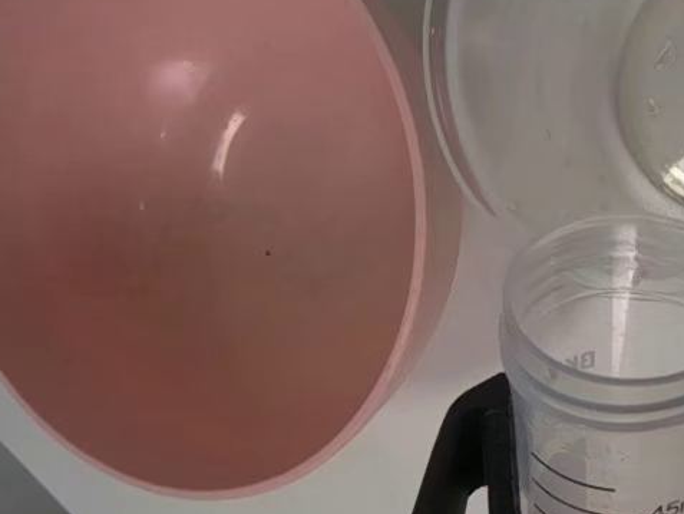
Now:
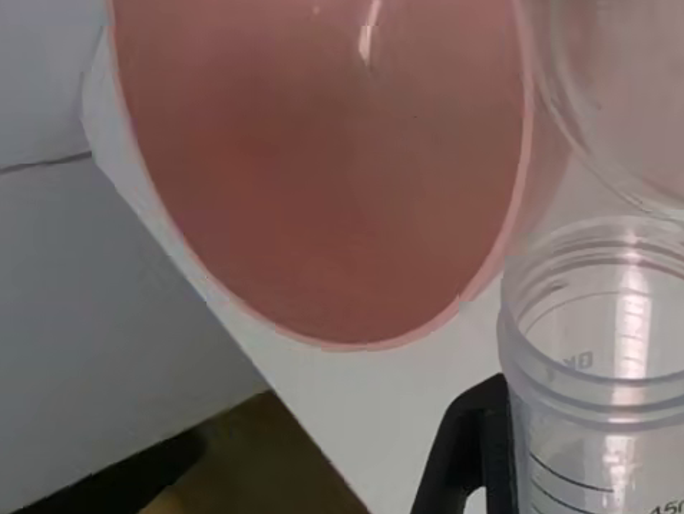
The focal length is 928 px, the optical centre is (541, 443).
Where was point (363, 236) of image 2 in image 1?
[227, 376]
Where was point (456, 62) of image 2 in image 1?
[321, 189]
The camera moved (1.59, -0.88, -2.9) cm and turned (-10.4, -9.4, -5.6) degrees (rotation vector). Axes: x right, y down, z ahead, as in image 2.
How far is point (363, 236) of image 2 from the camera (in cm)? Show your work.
Match in image 1: (227, 376)
Lens distortion: small
Without the rotation = (227, 376) rotated by (10.4, 9.4, 5.6) degrees = (398, 186)
Parallax in y = 186 - 236 = -50 px
Pixels from centre = 186 - 443 = -257 px
Depth = (focal length * move down - pixels from centre * move ahead) / parallax = (928 * (-0.88) - (-257) * (-2.9)) / (-50) = (-816.64 - 745.3) / (-50) = -1561.94 / (-50) = 31.2 cm
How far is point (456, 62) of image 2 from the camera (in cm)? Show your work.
Match in image 1: (321, 189)
Lens distortion: small
Without the rotation = (321, 189) rotated by (10.4, 9.4, 5.6) degrees = (503, -9)
Parallax in y = -9 - 62 = -71 px
Pixels from centre = -9 - 443 = -452 px
Depth = (focal length * move down - pixels from centre * move ahead) / parallax = (928 * (-0.88) - (-452) * (-2.9)) / (-71) = (-816.64 - 1310.8) / (-71) = -2127.44 / (-71) = 30.0 cm
